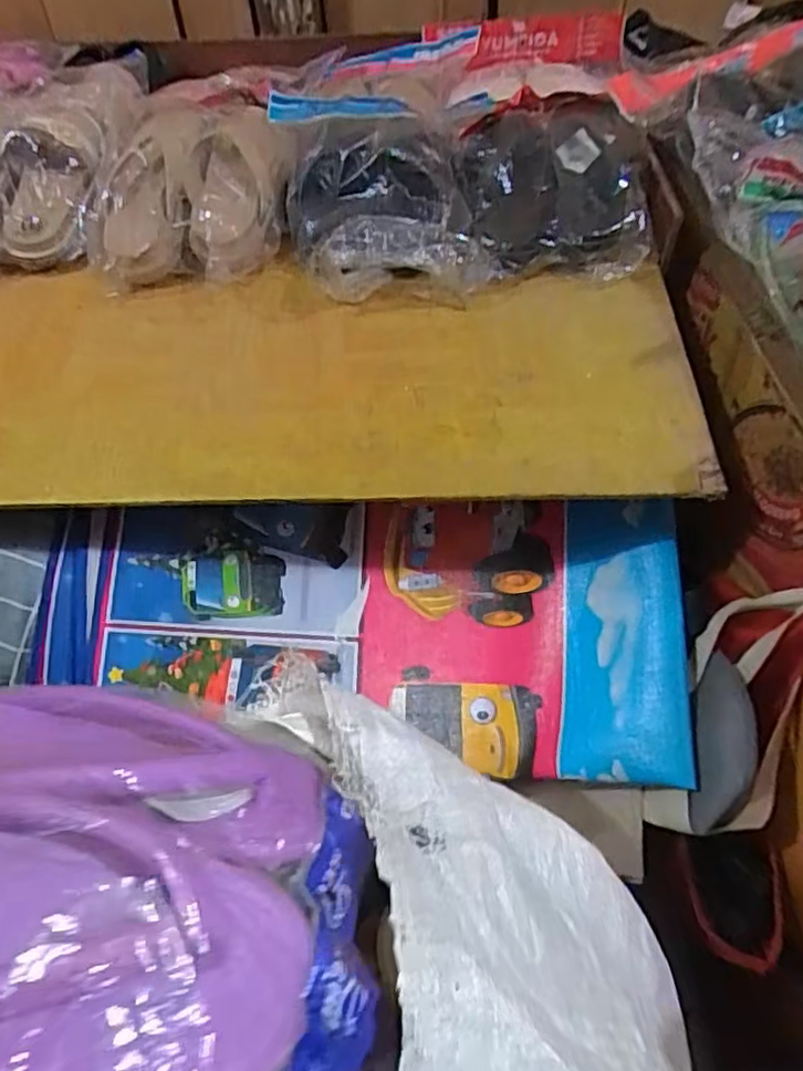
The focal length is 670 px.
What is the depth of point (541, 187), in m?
0.70
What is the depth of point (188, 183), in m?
0.71
